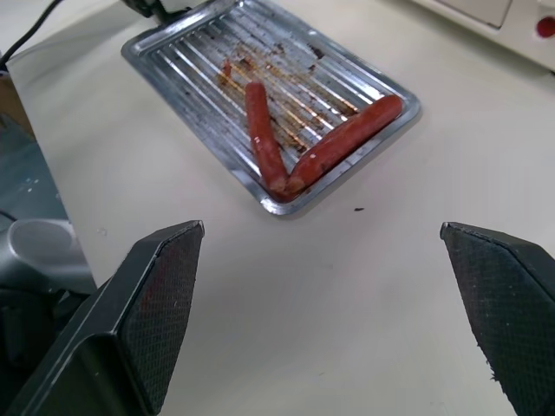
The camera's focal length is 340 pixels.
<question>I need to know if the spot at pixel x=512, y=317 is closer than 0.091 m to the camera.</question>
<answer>yes</answer>
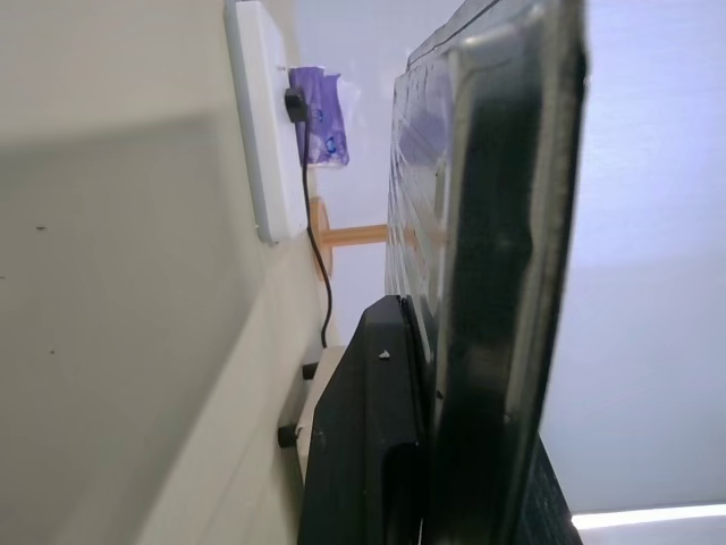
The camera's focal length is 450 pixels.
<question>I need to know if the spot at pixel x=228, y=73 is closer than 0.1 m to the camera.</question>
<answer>no</answer>
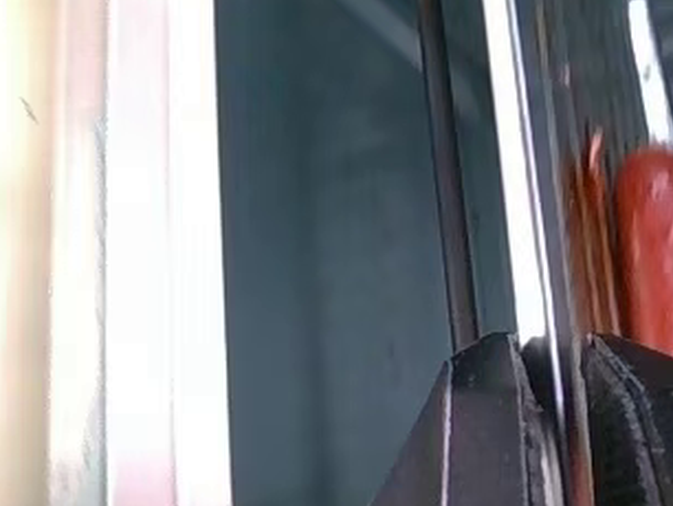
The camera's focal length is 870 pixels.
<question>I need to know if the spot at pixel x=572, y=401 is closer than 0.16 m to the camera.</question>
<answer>yes</answer>
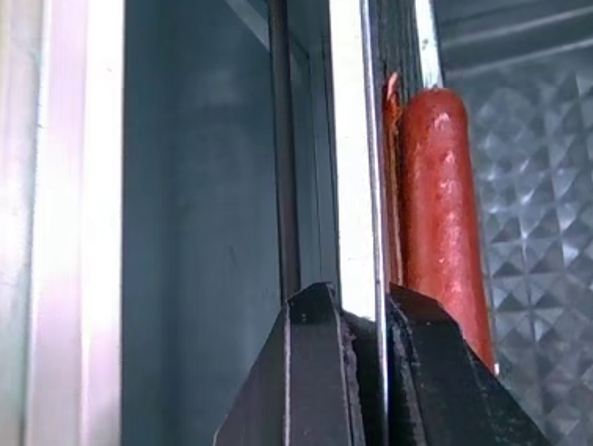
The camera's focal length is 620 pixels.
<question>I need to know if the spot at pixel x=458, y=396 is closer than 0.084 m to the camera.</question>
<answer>yes</answer>
